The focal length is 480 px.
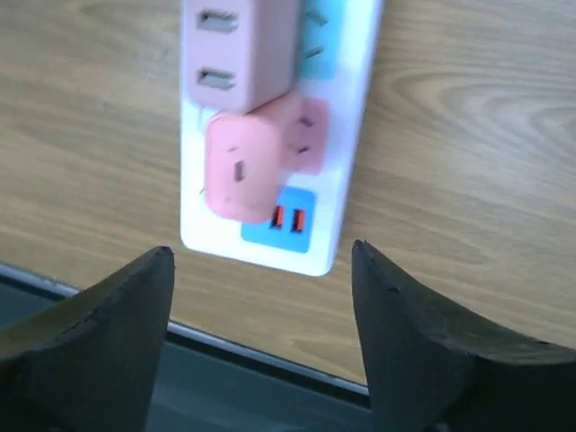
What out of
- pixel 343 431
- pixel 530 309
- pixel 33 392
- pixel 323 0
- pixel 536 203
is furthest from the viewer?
pixel 343 431

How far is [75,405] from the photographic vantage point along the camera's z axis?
77 millimetres

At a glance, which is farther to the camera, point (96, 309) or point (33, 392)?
point (96, 309)

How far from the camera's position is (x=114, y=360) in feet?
0.31

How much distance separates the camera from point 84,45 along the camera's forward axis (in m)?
0.23

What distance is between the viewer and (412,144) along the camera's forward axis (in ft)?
0.74

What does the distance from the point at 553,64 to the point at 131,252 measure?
24.5 cm

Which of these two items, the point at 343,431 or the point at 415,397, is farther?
the point at 343,431

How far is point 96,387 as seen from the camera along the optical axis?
0.281 feet

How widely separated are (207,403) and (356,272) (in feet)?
0.82

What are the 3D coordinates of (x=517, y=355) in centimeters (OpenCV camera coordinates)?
(3.1, 1.9, 6.5)

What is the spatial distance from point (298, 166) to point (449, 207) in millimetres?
82

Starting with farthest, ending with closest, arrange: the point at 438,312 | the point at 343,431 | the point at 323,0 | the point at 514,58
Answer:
1. the point at 343,431
2. the point at 514,58
3. the point at 323,0
4. the point at 438,312

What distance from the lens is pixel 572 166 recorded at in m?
0.21

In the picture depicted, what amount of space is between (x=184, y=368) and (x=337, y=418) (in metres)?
0.11

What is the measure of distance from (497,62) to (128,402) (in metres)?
0.19

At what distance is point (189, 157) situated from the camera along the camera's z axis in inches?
8.52

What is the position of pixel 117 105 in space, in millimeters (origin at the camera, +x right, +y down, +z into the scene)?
(-90, -58, 248)

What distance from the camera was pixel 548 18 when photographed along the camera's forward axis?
0.19 metres

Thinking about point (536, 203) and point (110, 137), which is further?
point (110, 137)

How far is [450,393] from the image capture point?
0.06 meters

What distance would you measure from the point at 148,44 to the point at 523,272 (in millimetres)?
219

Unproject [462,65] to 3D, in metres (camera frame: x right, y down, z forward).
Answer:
(0.075, -0.064, 0.203)
